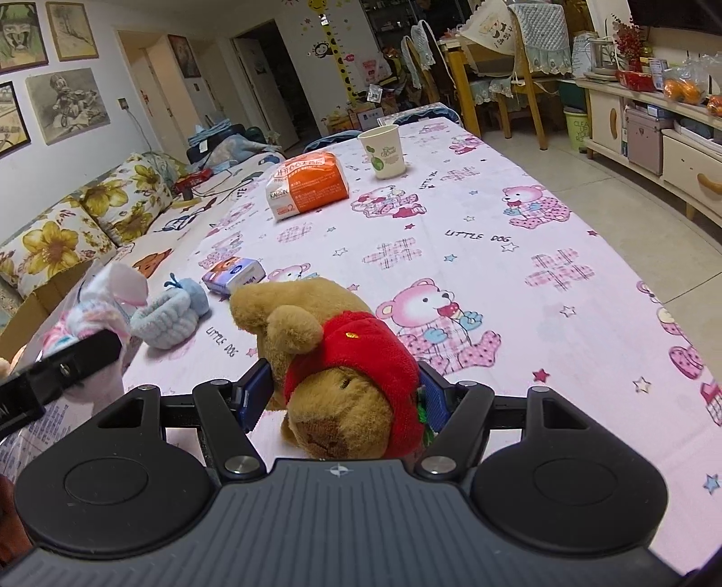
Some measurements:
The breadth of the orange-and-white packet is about 10.3 cm.
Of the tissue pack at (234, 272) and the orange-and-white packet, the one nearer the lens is the tissue pack.
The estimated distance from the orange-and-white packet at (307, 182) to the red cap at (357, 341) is 34.0 cm.
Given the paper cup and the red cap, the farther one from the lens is the paper cup.
